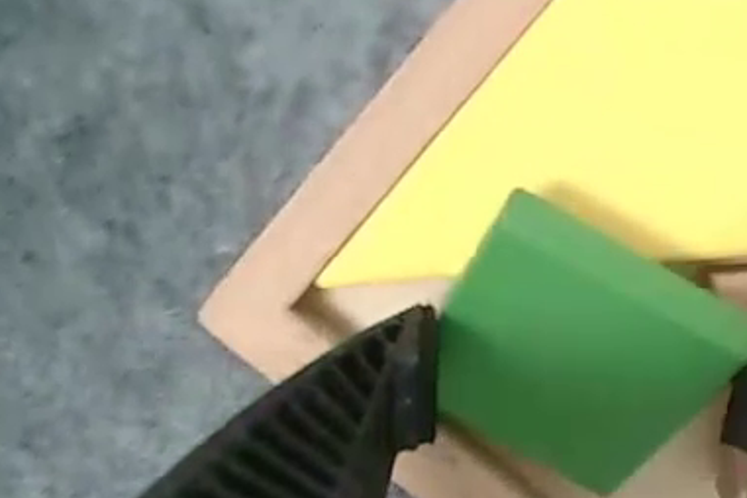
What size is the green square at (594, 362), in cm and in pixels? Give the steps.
Actual size ≈ 3.5 cm
Endpoints: (456, 286), (693, 417)
Size in pixels = √((693 - 456)² + (417 - 286)²) = 271 px
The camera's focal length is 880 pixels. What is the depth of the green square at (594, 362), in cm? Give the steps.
Distance from the camera = focal length · actual size / size in pixels = 880 · 3.5 / 271 = 11.4 cm
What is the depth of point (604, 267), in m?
0.11
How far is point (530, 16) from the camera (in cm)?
11.5
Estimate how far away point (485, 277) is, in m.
0.11
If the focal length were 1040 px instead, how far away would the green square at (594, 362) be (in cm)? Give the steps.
Distance from the camera = focal length · actual size / size in pixels = 1040 · 3.5 / 271 = 13.4 cm
